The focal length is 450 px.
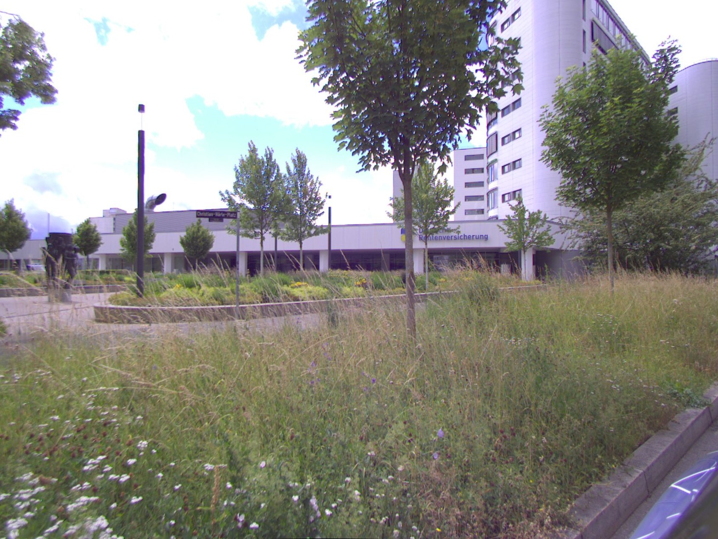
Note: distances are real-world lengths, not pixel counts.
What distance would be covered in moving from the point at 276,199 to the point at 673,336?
609 inches

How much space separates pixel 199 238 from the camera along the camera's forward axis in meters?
40.6

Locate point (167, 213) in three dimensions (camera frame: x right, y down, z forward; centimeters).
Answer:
(-2699, -757, 6079)

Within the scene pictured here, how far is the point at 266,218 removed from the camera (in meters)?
20.4

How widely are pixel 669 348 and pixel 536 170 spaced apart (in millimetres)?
46064

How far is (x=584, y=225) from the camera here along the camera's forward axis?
20.2 m

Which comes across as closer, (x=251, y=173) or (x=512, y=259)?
(x=251, y=173)

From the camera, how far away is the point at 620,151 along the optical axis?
11005 millimetres

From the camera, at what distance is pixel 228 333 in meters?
6.94

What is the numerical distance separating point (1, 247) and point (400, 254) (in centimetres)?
4057

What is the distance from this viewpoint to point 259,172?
19.6 metres

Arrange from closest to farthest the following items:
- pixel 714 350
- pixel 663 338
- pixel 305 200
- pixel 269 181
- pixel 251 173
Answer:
pixel 663 338 < pixel 714 350 < pixel 251 173 < pixel 269 181 < pixel 305 200

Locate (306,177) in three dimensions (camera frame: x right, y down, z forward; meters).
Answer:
(-2.67, -4.48, 22.34)

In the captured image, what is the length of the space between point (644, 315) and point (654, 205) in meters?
13.1

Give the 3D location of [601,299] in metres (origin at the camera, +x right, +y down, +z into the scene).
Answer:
(4.10, 0.49, 7.88)

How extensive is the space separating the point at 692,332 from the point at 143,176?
13587 millimetres

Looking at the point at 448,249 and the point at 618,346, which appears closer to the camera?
the point at 618,346

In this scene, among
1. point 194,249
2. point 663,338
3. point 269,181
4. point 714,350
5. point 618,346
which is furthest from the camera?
point 194,249

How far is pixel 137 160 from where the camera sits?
42.6ft

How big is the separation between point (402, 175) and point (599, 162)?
912cm

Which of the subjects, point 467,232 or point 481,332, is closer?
point 481,332

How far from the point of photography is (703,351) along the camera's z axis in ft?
21.5

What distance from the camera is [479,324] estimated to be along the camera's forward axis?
7.46m
